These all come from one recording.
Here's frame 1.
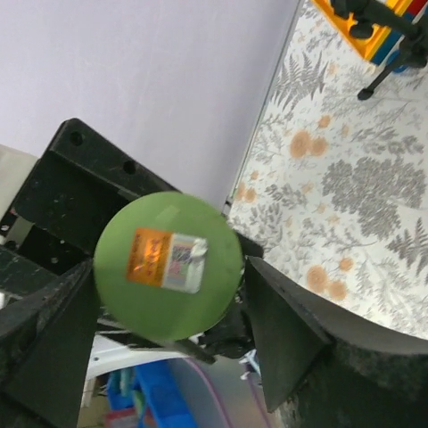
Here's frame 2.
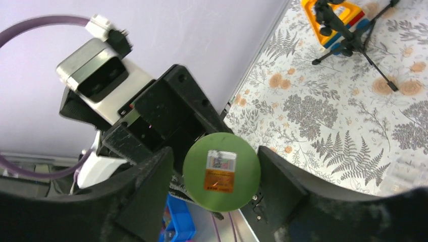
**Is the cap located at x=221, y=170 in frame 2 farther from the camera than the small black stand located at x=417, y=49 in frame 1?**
no

